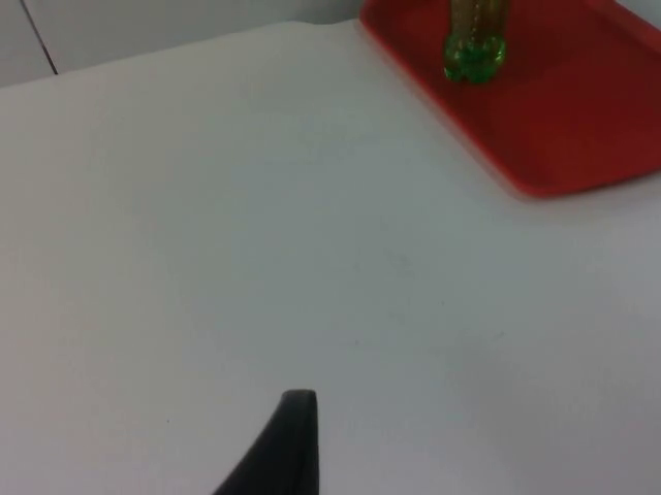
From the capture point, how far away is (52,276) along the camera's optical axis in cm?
51.5

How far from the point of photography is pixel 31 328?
0.484m

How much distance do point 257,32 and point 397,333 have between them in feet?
1.436

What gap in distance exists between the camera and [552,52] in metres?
0.668

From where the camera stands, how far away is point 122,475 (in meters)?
0.406

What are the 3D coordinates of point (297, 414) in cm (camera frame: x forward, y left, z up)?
(10.4, 0.6, -2.6)

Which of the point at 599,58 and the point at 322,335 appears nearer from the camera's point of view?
the point at 322,335

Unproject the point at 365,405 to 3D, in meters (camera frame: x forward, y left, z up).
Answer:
(0.427, -0.021, -0.099)

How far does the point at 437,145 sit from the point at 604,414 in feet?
0.926

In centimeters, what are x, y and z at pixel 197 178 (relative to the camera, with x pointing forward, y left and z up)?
(58.0, 12.5, 7.3)

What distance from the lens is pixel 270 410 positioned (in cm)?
42.9

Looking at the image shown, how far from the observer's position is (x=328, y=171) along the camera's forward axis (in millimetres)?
577

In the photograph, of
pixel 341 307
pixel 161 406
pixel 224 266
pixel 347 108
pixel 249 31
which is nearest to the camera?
pixel 161 406

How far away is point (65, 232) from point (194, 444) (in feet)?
0.785

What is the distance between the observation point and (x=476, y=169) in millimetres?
567

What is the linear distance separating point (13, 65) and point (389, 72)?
39.8 centimetres

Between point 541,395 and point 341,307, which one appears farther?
point 341,307

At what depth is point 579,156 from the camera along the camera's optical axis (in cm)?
56.5

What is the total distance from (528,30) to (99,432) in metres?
0.586

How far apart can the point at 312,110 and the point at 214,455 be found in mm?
360

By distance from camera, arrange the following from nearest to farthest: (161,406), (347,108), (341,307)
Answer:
1. (161,406)
2. (341,307)
3. (347,108)

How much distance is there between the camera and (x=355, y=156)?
588 mm

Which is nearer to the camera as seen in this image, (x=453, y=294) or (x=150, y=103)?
(x=453, y=294)
